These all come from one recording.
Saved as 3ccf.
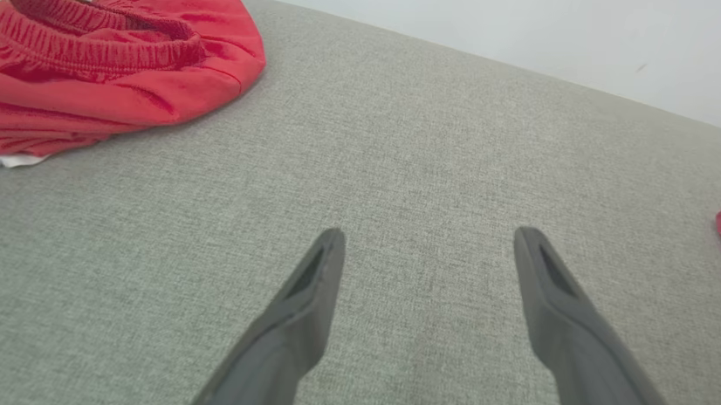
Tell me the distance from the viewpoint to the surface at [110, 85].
roughly 22.9 cm
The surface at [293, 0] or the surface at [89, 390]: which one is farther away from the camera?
the surface at [293, 0]
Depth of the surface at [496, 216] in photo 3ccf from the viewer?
roughly 21.8 cm
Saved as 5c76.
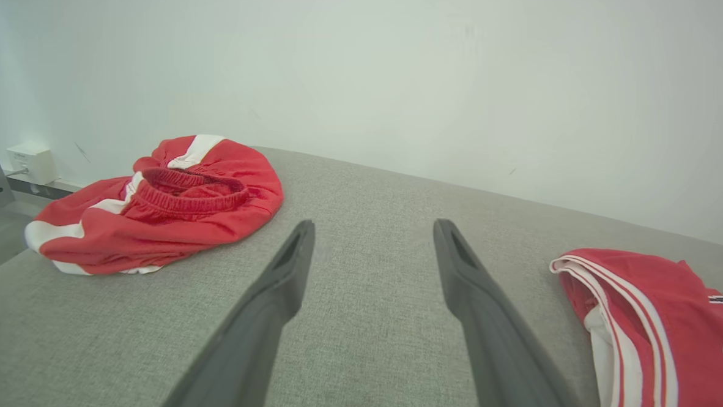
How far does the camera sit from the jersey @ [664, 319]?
roughly 21.3 cm
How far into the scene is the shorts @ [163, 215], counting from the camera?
roughly 25.5 cm
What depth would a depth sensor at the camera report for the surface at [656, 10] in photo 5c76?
roughly 49.4 cm
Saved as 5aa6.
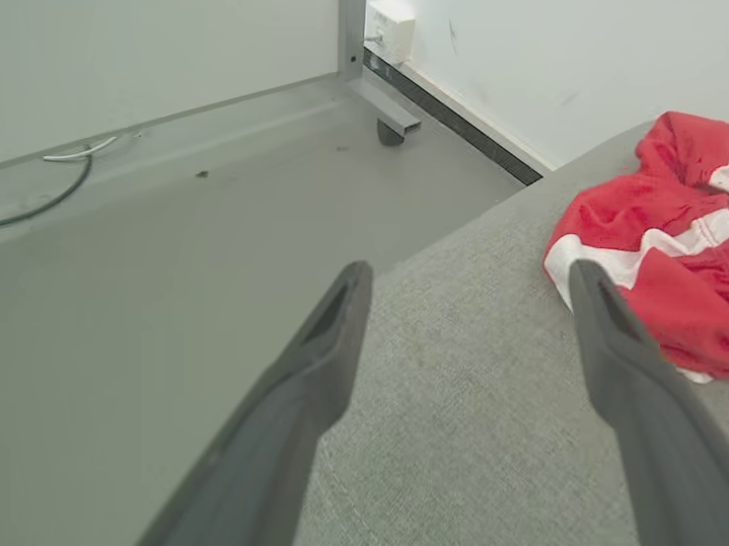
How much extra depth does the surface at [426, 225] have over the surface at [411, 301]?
roughly 50.5 cm
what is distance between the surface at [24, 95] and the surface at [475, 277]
roughly 61.8 cm
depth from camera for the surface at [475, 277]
roughly 28.3 cm
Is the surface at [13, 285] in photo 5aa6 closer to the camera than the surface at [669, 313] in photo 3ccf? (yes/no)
no
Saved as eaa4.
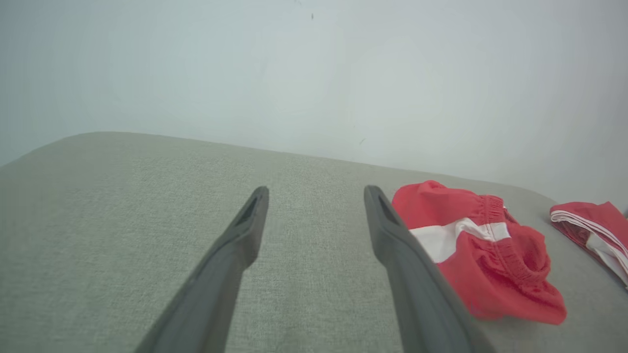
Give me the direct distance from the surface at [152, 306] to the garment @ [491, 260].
roughly 28.6 cm
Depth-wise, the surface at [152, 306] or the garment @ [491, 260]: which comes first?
the surface at [152, 306]
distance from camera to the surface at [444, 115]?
roughly 62.3 cm
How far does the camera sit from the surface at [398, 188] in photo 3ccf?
roughly 22.7 cm
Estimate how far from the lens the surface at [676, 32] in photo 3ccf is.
roughly 51.3 cm
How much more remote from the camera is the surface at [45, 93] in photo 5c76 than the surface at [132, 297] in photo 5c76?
roughly 47.4 cm
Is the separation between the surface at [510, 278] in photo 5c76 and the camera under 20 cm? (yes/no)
no
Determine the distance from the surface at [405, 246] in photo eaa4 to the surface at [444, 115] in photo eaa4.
roughly 66.5 cm
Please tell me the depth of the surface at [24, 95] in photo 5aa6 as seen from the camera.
roughly 64.2 cm
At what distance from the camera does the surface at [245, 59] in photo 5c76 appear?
roughly 61.5 cm
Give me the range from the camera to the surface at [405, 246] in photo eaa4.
roughly 7.5 cm
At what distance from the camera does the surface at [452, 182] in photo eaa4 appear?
roughly 47.4 cm
